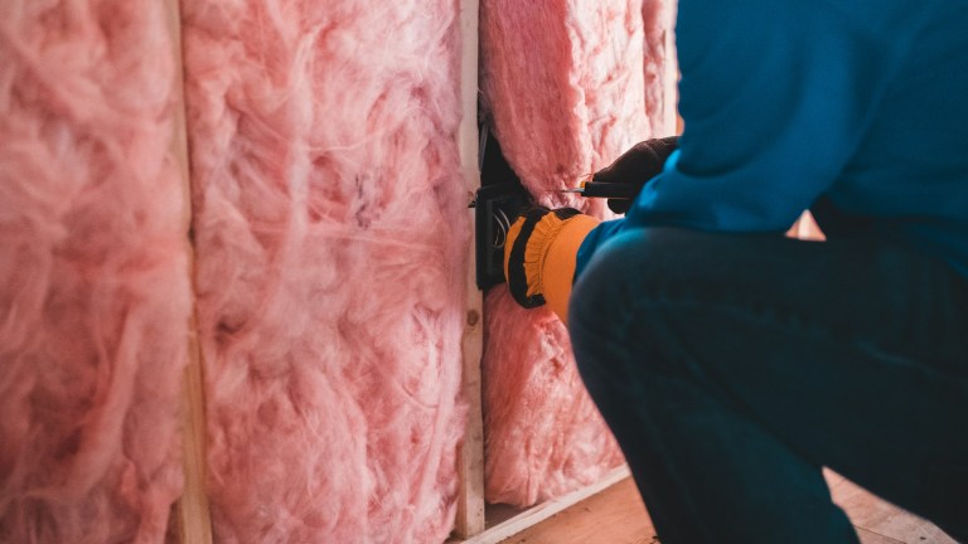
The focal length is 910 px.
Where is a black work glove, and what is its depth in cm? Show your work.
Pixel: (637, 166)
Opposite edges: (609, 199), (677, 136)
Size in the image = √((677 − 609)² + (199 − 136)²) = 93 px
True size ≈ 12.3 cm
Depth = focal length × true size ÷ size in the image = 910 × 12.3 ÷ 93 = 120.4 cm
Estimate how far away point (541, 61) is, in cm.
129.1
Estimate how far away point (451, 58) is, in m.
1.217
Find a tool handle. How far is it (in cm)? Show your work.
Pixel: (610, 190)
Opposite edges: (582, 188), (639, 190)
Size in the image = √((639 − 582)² + (190 − 188)²) = 57 px
True size ≈ 7.6 cm
Depth = focal length × true size ÷ size in the image = 910 × 7.6 ÷ 57 = 121.3 cm
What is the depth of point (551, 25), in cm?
127.7
